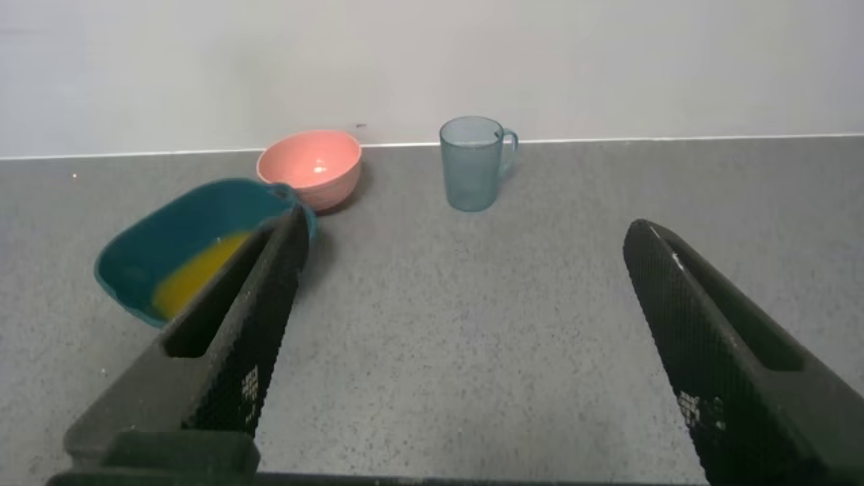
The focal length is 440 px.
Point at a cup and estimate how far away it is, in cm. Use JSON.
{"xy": [473, 164], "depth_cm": 56.4}
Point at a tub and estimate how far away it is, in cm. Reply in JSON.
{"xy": [135, 250], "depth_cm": 52.1}
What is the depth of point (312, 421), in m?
0.415
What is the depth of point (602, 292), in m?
0.507
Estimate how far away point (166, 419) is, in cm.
6.5
